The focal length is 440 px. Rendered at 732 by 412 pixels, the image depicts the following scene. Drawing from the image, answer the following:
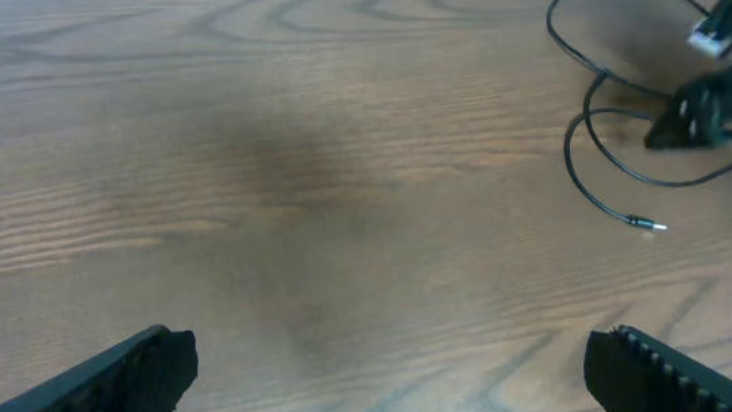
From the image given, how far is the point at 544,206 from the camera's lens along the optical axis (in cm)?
46.4

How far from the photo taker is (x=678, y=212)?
1.546ft

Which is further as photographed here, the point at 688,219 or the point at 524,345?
the point at 688,219

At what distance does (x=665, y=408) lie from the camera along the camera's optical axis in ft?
0.226

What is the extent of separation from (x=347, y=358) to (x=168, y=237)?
0.204 metres

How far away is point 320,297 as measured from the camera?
0.414 meters

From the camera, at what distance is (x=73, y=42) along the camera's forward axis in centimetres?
50.4

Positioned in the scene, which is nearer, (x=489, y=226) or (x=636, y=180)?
(x=489, y=226)

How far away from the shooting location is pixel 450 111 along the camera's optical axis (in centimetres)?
50.1

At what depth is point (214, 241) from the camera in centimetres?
42.9

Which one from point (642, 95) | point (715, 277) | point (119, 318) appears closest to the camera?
point (119, 318)

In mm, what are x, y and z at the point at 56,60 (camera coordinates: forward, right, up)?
(494, -337, 159)

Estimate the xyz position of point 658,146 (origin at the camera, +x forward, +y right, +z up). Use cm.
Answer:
(43.4, 30.5, 6.2)

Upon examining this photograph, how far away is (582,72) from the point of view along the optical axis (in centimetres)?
53.7

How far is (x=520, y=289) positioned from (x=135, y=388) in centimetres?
40.3

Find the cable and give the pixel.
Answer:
[569,157]

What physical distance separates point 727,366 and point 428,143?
374 mm

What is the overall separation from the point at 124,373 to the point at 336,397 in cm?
33.7
